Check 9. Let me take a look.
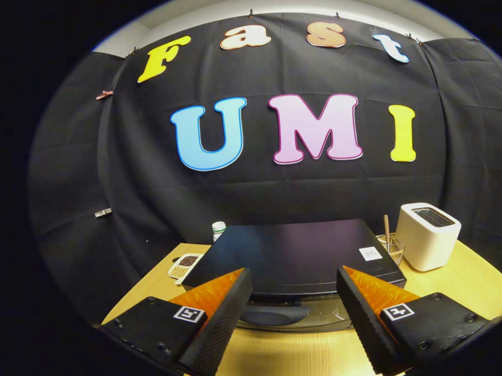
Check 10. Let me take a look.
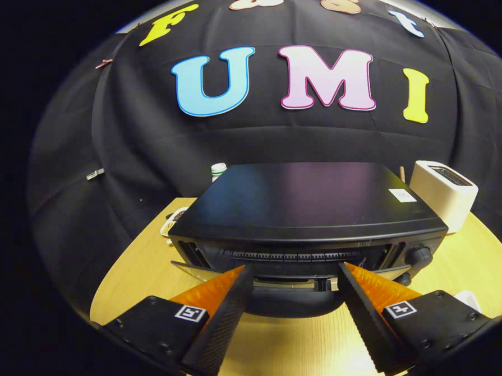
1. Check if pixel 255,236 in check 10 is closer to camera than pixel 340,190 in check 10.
yes
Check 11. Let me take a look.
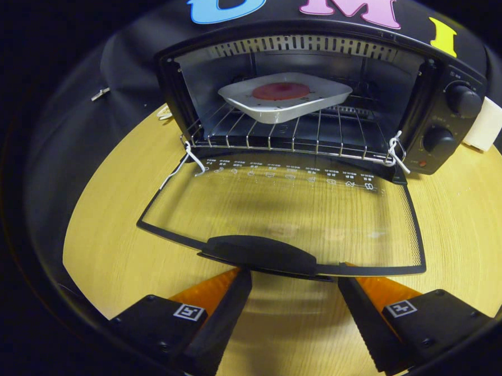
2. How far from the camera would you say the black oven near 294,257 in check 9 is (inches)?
around 10.6 inches
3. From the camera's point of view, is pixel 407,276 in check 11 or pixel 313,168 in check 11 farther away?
pixel 313,168 in check 11
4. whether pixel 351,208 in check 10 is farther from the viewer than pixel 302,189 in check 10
no
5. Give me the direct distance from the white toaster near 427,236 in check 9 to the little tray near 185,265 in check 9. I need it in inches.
around 29.0 inches
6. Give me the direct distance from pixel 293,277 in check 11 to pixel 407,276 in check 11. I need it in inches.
around 4.5 inches
